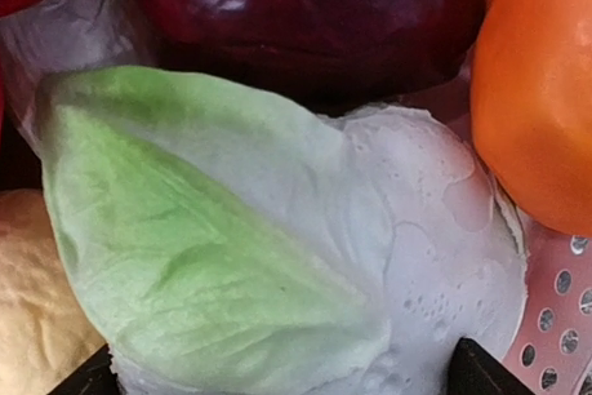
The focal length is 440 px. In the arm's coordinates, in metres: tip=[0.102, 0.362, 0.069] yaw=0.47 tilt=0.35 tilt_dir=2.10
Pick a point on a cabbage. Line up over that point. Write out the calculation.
Cabbage: at (281, 267)
Going straight down, the gripper lands at: (293, 367)
Gap right in the picture ≈ -0.001 m
Gap up in the picture ≈ 0.034 m
Picture right, in the arm's axes = (cos(yaw), sin(yaw)) = (cos(0.47), sin(0.47)) = (0.892, 0.453)
Picture up, in the arm's axes = (-sin(yaw), cos(yaw)) = (-0.453, 0.892)
Move = gap right · picture right + gap up · picture up = -0.001 · (0.892, 0.453) + 0.034 · (-0.453, 0.892) = (-0.016, 0.030) m
Goal = tip + move = (0.102, 0.362) + (-0.016, 0.030) = (0.086, 0.392) m
Distance to move = √((-0.016)² + 0.030²) = 0.034 m
Lined up already (within 0.02 m)? 0.034 ≥ 0.02, so no
